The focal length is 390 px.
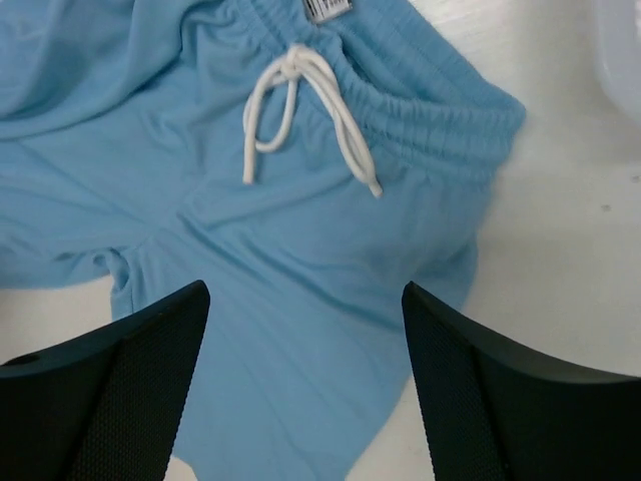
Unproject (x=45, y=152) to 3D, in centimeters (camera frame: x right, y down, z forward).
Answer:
(-25.5, -8.7, 36.0)

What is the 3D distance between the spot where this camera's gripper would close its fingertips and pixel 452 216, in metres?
0.162

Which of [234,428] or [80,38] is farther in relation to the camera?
[234,428]

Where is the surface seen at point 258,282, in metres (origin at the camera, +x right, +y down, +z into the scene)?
(-0.053, 0.030, 0.336)

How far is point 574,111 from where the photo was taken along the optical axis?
0.233 m

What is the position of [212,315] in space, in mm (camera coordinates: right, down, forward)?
(-100, 63, 363)

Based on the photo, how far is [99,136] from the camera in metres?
0.336

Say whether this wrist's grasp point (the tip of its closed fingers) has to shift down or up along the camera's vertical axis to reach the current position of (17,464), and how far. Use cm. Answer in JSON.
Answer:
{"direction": "down", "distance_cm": 1.7}

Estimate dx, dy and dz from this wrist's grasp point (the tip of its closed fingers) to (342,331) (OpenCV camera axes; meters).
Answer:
(0.024, 0.054, 0.177)

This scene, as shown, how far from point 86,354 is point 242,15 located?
0.263 meters

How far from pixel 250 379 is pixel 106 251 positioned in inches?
7.30

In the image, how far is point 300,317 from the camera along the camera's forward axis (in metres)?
0.335

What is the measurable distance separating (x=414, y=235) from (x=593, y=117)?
129 mm

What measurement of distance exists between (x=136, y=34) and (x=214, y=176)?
0.394 feet

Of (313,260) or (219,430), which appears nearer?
(313,260)

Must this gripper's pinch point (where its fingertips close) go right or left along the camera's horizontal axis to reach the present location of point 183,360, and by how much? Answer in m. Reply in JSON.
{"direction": "left", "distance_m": 0.037}

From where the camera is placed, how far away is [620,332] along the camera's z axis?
0.869 feet

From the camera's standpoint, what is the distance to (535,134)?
9.56 inches

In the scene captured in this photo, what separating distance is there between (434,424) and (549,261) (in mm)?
202

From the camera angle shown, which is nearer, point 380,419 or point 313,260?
point 313,260

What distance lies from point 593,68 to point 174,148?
293 mm

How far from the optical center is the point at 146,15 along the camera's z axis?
0.288 metres

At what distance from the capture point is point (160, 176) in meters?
0.331

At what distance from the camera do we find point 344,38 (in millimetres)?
257

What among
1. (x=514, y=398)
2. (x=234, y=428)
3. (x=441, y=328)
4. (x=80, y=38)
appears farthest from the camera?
(x=234, y=428)

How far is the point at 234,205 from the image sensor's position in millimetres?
319

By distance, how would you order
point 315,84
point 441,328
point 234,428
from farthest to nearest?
1. point 234,428
2. point 315,84
3. point 441,328
